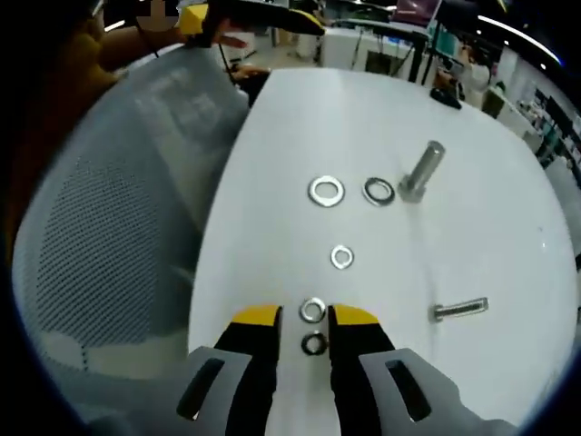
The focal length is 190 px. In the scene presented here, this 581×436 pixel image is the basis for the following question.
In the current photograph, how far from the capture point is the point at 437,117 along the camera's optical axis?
0.908 feet

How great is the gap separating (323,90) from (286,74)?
0.479ft

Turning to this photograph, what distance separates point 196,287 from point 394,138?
0.293m

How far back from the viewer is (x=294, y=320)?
128 millimetres

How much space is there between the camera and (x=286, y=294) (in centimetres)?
13.8

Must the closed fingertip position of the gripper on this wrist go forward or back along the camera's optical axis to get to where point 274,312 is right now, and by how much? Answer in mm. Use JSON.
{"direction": "back", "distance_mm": 29}

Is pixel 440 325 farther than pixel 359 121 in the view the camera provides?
No

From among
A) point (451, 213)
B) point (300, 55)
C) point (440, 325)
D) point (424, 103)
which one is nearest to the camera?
point (440, 325)

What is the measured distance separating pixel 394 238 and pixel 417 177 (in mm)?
63

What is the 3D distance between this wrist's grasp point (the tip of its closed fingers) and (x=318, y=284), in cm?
2.3

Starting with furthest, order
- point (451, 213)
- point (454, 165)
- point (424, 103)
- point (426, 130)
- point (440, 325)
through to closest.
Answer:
point (424, 103) → point (426, 130) → point (454, 165) → point (451, 213) → point (440, 325)

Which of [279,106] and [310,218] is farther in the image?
[279,106]

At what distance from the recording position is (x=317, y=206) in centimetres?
17.6

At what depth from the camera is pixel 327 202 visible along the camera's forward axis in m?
0.176

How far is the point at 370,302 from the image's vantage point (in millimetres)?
132

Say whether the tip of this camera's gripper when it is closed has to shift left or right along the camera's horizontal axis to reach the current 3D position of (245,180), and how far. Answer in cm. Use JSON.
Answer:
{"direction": "left", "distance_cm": 6.0}

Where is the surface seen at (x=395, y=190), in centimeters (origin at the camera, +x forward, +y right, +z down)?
(18.3, 10.2, -3.3)

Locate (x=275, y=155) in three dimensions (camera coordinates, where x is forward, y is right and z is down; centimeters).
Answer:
(21.1, -2.6, -7.5)

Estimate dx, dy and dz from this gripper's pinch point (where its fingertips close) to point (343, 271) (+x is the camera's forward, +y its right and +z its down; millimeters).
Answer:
(20, 31, -23)

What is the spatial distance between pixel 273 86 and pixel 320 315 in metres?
0.402

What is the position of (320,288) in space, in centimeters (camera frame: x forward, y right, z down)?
(13.9, 1.7, 5.1)

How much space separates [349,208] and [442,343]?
0.515ft

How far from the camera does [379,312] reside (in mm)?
127

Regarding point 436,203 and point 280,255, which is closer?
point 280,255

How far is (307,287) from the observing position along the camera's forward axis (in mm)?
140

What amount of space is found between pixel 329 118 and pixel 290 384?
0.310 meters

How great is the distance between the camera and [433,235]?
0.156 metres
